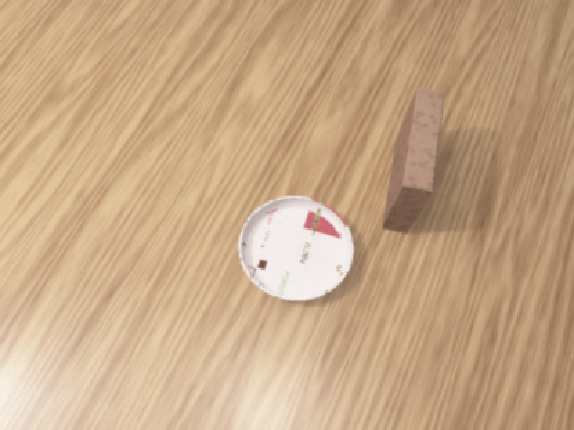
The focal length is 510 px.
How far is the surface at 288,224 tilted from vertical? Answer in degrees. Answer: 90
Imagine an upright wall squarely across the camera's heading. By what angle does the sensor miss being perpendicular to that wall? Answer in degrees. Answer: 28
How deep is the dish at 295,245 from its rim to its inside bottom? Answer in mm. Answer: 7
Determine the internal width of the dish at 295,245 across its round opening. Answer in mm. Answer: 60
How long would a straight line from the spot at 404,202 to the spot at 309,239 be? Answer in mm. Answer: 56
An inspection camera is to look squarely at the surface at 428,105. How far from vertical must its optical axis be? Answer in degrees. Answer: 0
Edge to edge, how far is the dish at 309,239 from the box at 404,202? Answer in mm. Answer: 21
